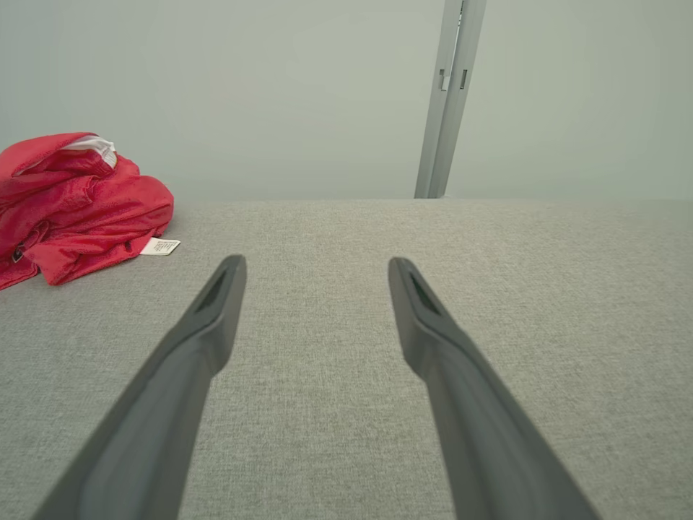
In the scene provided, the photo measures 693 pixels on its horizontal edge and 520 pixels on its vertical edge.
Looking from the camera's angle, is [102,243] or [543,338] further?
[102,243]

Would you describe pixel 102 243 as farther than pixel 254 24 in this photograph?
No

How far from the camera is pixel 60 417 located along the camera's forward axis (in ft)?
0.616

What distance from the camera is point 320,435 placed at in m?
0.198

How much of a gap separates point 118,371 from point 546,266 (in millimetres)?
363

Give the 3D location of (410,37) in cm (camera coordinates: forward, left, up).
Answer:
(63.6, -11.6, 40.2)

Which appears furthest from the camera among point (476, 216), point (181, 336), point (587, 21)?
point (587, 21)

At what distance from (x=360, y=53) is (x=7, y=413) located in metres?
0.694

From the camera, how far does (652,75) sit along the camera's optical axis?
0.732 metres

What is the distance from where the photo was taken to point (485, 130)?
75.7 cm

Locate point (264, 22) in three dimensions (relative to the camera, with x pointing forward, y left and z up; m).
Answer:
(0.588, 0.142, 0.420)

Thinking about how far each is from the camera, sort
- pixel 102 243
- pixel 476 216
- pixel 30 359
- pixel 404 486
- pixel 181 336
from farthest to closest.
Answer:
pixel 476 216
pixel 102 243
pixel 30 359
pixel 404 486
pixel 181 336

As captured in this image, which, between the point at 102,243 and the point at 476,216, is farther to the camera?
the point at 476,216

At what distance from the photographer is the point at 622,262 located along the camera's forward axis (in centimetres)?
36.6

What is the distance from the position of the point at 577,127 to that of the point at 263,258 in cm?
76.6

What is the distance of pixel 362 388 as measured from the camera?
0.223 meters

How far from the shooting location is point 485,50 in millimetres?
673

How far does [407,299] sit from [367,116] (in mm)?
678

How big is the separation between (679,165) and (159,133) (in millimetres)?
1142

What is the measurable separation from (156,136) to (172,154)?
0.146 feet

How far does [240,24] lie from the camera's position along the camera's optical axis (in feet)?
1.913

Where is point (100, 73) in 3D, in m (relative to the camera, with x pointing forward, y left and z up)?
(0.586, 0.456, 0.350)

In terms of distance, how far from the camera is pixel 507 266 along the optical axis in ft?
1.126
